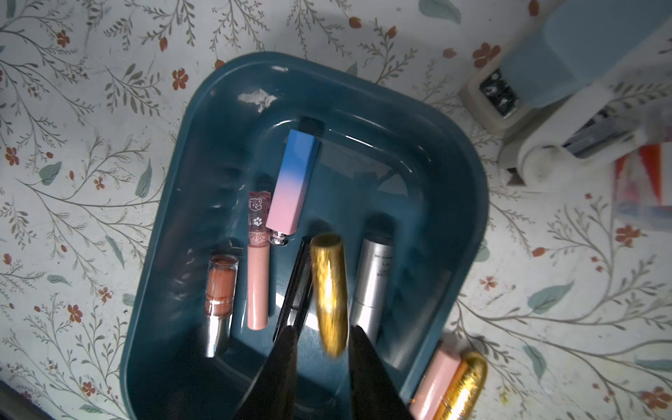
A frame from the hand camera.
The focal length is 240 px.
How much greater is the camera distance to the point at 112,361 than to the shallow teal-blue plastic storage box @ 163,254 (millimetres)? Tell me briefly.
Something like 99 millimetres.

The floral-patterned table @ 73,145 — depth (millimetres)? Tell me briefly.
It's about 226 millimetres away.

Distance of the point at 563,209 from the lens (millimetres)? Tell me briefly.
Looks like 159 millimetres.

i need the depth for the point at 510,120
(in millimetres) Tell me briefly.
149 millimetres or so.

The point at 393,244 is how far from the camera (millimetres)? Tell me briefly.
Roughly 172 millimetres.

